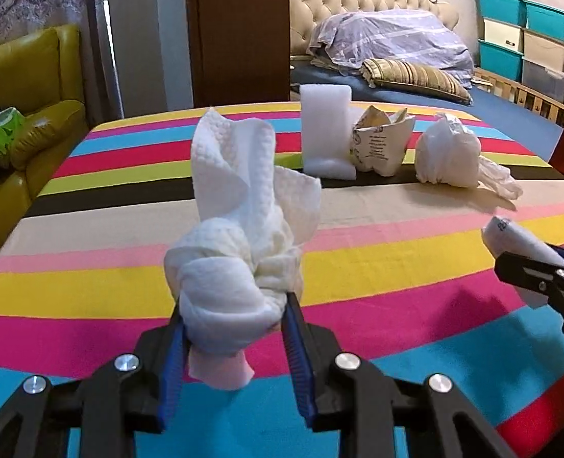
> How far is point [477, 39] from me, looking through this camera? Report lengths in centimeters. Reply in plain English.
Seen from the camera, point [477, 39] lies at a depth of 252.1 cm.
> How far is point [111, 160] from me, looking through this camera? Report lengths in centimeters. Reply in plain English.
Seen from the camera, point [111, 160] lies at a depth of 34.8 cm.
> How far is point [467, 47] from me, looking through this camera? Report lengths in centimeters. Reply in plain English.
Seen from the camera, point [467, 47] lies at a depth of 251.7 cm.
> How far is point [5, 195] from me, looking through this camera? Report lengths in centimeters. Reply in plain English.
Seen from the camera, point [5, 195] lies at a depth of 68.5 cm.
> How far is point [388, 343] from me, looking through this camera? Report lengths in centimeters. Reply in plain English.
Seen from the camera, point [388, 343] lies at a depth of 16.3 cm.
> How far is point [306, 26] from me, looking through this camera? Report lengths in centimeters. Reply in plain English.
Seen from the camera, point [306, 26] lies at a depth of 175.0 cm.
